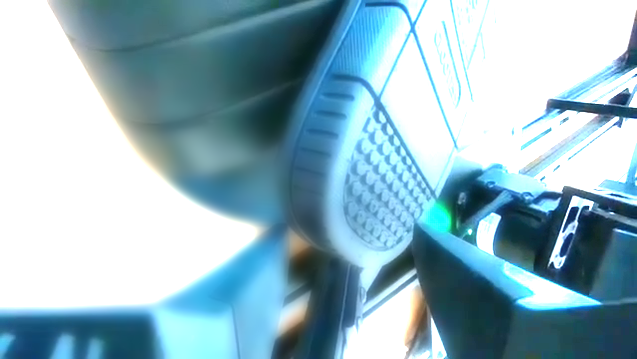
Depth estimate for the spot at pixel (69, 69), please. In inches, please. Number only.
4.7

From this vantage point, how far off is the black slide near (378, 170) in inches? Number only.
3.9

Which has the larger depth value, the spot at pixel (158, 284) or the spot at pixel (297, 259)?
spot at pixel (297, 259)

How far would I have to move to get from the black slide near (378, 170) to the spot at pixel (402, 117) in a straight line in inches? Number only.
0.7

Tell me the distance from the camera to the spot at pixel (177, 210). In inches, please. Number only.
6.1

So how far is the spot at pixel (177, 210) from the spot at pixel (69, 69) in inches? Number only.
2.8

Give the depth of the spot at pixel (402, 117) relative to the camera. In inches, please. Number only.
4.0

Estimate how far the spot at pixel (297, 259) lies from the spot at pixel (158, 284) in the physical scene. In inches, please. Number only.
3.1

